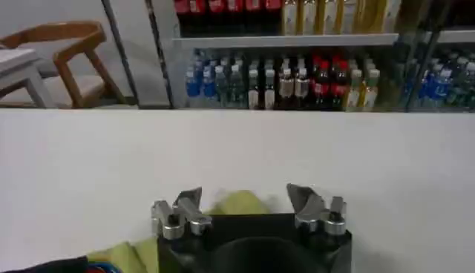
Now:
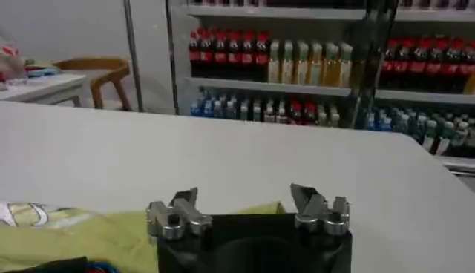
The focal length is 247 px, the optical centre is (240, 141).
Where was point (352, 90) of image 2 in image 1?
[401, 36]
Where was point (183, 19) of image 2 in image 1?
out of view
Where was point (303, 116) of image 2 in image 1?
[331, 77]
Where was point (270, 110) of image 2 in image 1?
[287, 72]
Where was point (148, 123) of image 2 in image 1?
[102, 133]
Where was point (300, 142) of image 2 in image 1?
[393, 155]
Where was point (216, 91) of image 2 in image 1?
[215, 52]
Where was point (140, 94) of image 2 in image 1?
[127, 63]
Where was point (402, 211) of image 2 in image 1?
out of view
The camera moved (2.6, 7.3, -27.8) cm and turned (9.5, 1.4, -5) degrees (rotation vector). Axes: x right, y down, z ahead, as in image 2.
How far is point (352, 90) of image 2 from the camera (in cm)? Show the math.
In image 1: (401, 36)
Lens distortion: small
Corrected for the turn = (401, 36) rotated by (-9.5, -1.4, 5) degrees = (391, 96)
Disparity in x = 391 - 352 = 39 px
Pixels from centre = 391 - 240 = 151 px
Depth = (focal length * move right - pixels from centre * move ahead) / disparity = (247 * 2.6 - 151 * (-27.8)) / 39 = (642.2 - (-4197.8)) / 39 = 4840 / 39 = 124.1 cm
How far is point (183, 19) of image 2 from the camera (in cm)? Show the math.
In image 1: out of view, so can't triangulate
Estimated depth ≈ 176.2 cm
